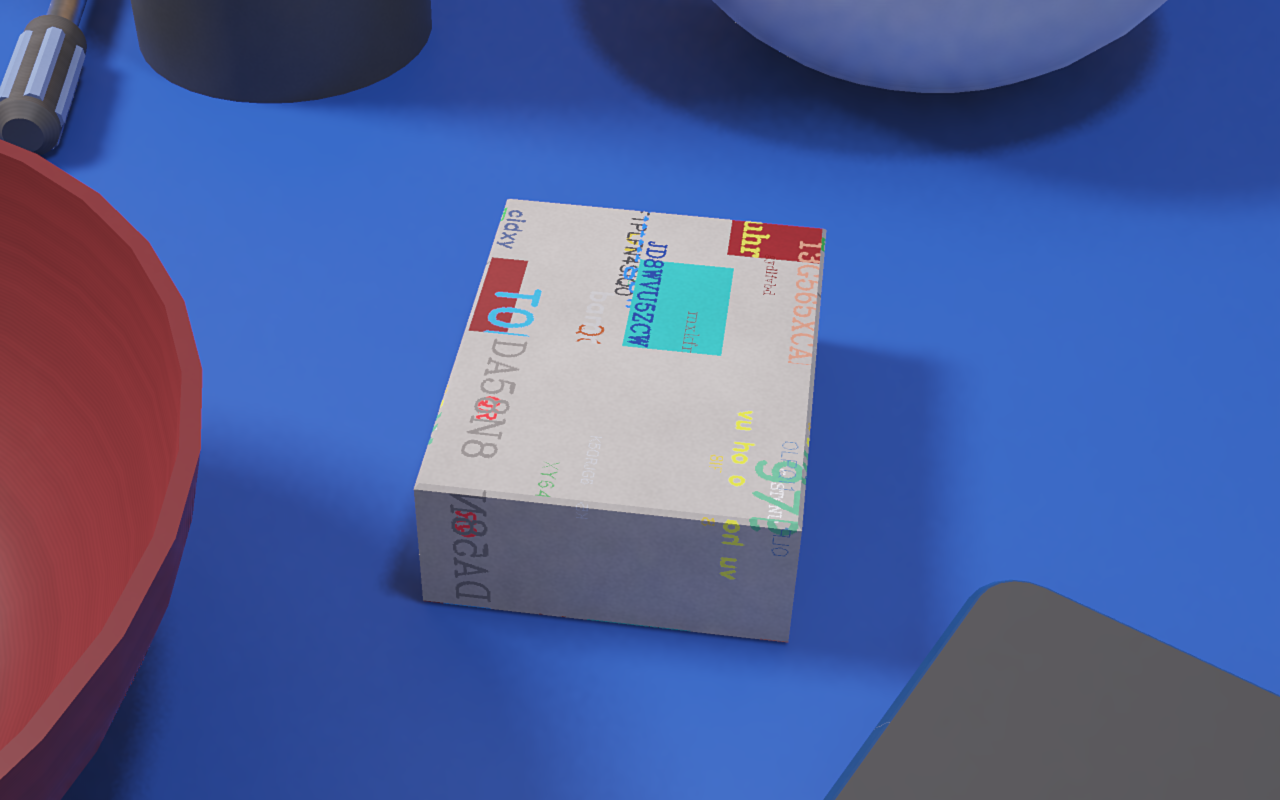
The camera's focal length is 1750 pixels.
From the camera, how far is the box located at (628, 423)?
11.9 in

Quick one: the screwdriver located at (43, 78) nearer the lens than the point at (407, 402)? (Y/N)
N

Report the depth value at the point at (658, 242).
13.4 in

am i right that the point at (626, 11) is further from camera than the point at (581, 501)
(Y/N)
Y

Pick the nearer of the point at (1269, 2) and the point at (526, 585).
The point at (526, 585)

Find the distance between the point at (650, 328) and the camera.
12.7 in

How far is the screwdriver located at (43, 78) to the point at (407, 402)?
5.2 in

